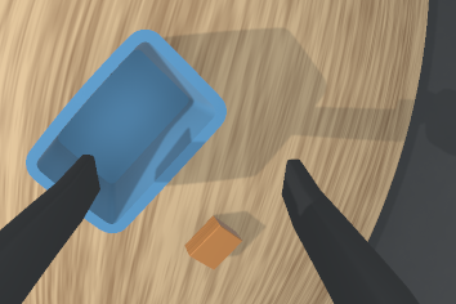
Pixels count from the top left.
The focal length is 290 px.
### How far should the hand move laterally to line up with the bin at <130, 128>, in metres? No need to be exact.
left 0.05

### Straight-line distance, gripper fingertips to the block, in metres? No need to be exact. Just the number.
0.13

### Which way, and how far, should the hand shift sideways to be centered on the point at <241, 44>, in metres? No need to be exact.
right 0.04

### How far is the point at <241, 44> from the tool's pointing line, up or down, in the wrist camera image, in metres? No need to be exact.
up 0.05

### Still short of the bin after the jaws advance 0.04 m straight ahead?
Yes

